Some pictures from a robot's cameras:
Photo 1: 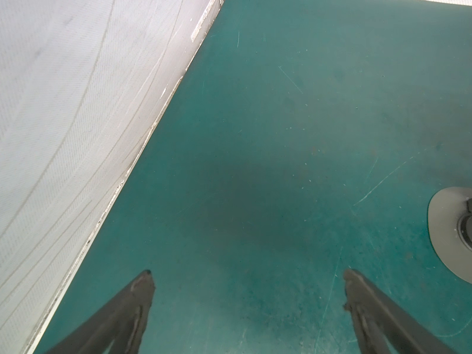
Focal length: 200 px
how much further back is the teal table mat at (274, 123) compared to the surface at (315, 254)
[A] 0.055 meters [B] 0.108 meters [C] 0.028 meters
A

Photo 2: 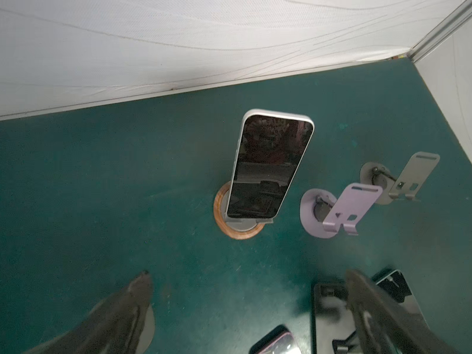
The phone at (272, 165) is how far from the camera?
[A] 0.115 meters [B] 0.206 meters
B

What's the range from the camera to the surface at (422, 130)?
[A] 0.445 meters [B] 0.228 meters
A

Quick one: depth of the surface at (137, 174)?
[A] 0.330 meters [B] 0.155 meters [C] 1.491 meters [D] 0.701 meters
A

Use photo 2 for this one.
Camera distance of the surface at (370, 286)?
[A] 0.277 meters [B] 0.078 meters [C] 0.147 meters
B

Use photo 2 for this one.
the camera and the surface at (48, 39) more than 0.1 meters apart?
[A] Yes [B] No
A

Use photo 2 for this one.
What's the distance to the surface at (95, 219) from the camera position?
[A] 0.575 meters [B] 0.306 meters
B

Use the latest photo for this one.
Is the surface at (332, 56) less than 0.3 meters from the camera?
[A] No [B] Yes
A

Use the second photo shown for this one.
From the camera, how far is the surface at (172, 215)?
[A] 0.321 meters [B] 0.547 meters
A

